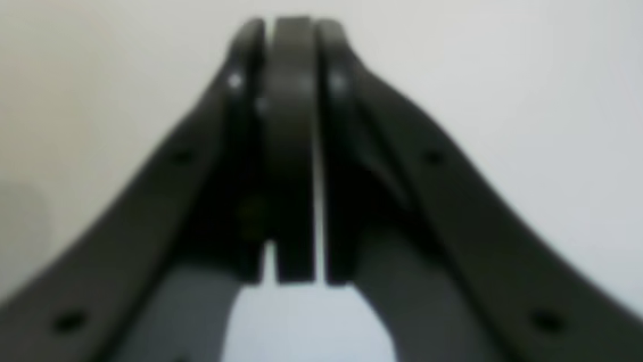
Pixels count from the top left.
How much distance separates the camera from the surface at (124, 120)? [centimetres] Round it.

It's 20 centimetres away.

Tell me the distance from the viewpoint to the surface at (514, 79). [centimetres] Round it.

The depth is 24 centimetres.

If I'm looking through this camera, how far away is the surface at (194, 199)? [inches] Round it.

3 inches, roughly.

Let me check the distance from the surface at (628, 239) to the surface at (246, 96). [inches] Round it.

Around 9 inches.

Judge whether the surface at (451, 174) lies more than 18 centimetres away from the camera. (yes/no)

no

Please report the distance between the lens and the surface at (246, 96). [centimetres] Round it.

Estimated at 10 centimetres.

